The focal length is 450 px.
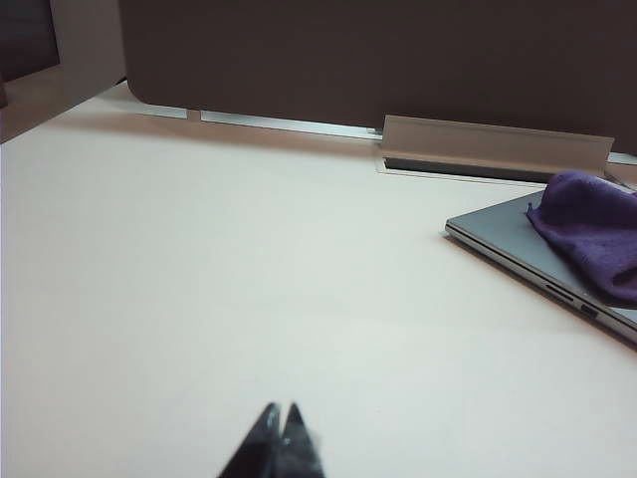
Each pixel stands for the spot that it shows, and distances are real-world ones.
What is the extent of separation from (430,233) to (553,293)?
140mm

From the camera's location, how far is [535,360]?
1.109 ft

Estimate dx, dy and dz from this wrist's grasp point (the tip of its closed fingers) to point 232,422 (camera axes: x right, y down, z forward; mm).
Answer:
(-47, 70, 173)

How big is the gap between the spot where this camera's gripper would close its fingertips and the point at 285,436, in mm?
185

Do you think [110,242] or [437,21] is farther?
[437,21]

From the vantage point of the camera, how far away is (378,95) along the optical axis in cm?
72.8

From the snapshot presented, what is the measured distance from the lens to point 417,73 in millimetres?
705

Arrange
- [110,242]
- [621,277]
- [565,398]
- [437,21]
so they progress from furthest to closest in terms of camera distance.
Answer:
[437,21] > [110,242] > [621,277] > [565,398]

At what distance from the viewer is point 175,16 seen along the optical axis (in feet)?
2.228

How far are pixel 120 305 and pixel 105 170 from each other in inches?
11.08

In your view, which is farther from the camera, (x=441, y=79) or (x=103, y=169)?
(x=441, y=79)

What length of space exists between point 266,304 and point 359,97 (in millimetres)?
474

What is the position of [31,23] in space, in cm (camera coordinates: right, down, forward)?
(-225.7, -165.5, 343.9)

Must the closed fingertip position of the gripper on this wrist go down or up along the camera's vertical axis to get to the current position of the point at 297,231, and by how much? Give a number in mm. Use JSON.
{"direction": "up", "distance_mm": 47}

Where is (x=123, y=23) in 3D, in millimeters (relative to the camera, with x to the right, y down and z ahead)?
(-308, -329, 690)

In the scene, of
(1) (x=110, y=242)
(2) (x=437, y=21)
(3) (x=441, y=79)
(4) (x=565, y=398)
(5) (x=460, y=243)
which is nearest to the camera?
(4) (x=565, y=398)

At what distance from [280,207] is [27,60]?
3.990 metres

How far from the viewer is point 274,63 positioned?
71.0 cm

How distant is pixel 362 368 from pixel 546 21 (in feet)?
1.979

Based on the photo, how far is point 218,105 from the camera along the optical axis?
75.7cm

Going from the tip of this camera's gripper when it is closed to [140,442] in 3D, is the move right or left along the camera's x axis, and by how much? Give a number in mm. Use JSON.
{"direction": "left", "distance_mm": 94}

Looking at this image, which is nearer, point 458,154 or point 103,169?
point 103,169

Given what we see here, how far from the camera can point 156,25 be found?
689 mm

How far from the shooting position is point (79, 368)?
0.292 metres

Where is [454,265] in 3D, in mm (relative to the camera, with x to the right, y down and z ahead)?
(126, 25, 446)

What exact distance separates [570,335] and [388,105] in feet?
1.580

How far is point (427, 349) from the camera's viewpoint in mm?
338
